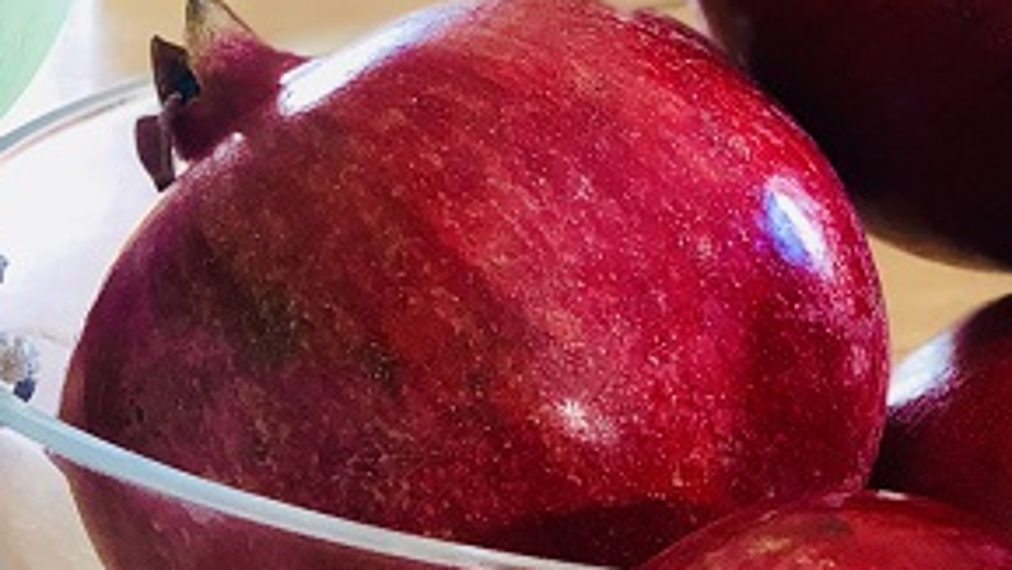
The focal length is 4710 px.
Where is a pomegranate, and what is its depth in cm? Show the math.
Location: (456, 344)
Edge pixels: (99, 547), (814, 148)
Apparent size = √((814 − 99)² + (547 − 148)²) = 819 px
True size ≈ 9.3 cm
Depth = focal length × true size / apparent size = 4710 × 9.3 / 819 = 53.5 cm
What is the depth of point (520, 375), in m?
0.526
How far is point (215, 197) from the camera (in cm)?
54.7
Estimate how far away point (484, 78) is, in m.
0.552
